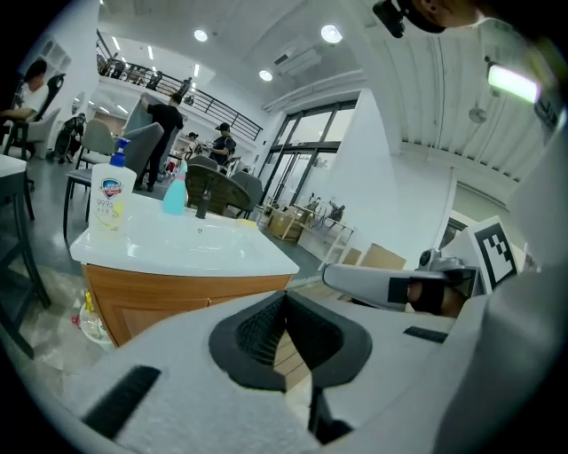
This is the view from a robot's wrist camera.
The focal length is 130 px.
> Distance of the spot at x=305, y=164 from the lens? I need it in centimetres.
Maybe 378 cm.
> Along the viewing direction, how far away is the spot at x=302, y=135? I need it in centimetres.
Maybe 418 cm.
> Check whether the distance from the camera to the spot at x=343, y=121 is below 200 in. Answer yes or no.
yes
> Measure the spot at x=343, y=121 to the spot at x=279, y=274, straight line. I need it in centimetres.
About 446 cm.
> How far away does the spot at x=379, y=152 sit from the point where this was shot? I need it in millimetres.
Somewhere near 2069 mm.
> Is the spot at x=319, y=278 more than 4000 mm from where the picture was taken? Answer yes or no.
no
